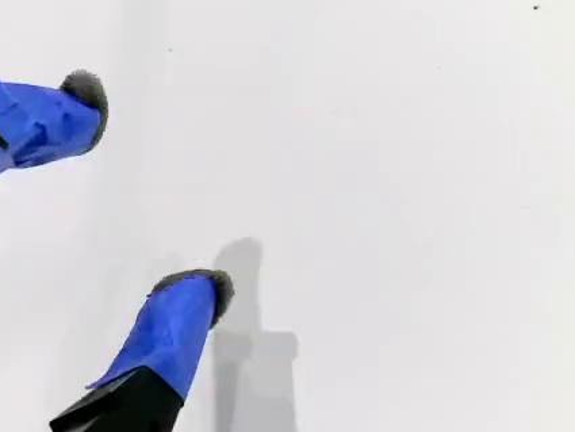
**how far between the surface at [402, 348] and the surface at [326, 262]
(Unit: mm)**
31 millimetres

**How much distance separates the camera from the surface at [126, 134]? (Unit: mm)**
242 millimetres

**Figure out whether the surface at [326, 262] or the surface at [487, 423] is nearer the camera.**
the surface at [487, 423]

**depth of the surface at [305, 389]
(Unit: mm)**
152 millimetres

**Say whether the surface at [168, 67] sits closer to the lens than the surface at [499, 50] does. Reply YES or NO.**
NO

**Estimate how far from the lens the surface at [402, 348] is. (Unit: mm)**
137 millimetres

**Next, the distance between the surface at [487, 423] and the surface at [305, 389]. (Unit: mm)**
46 millimetres

